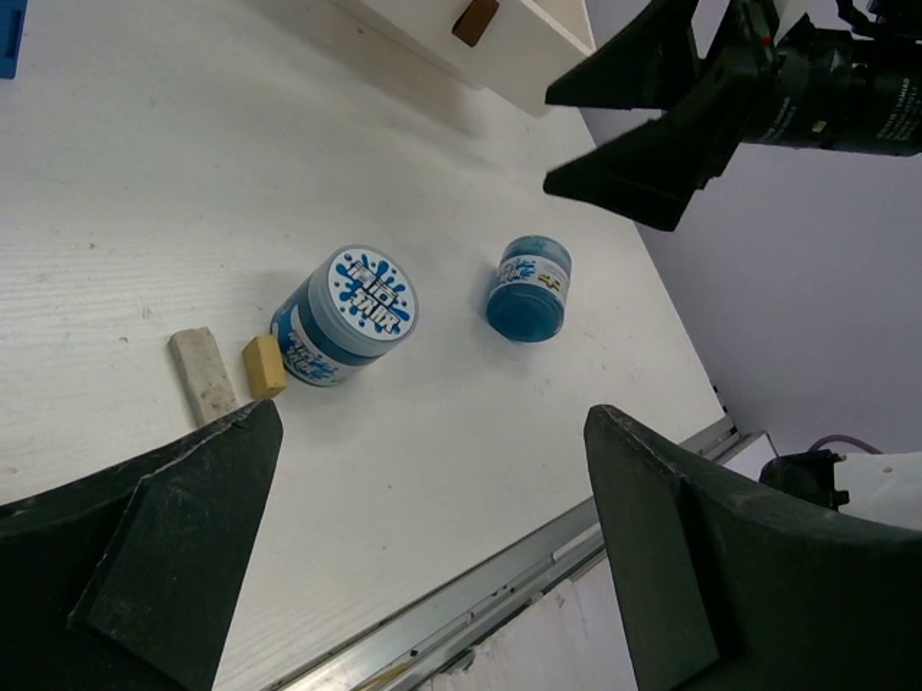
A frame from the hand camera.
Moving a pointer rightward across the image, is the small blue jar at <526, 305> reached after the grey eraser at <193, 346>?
Yes.
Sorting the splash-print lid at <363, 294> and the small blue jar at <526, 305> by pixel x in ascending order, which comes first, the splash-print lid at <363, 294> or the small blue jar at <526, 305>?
The splash-print lid.
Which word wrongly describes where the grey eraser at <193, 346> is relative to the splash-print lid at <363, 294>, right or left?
Right.
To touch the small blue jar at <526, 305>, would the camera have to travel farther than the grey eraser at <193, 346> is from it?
Yes.
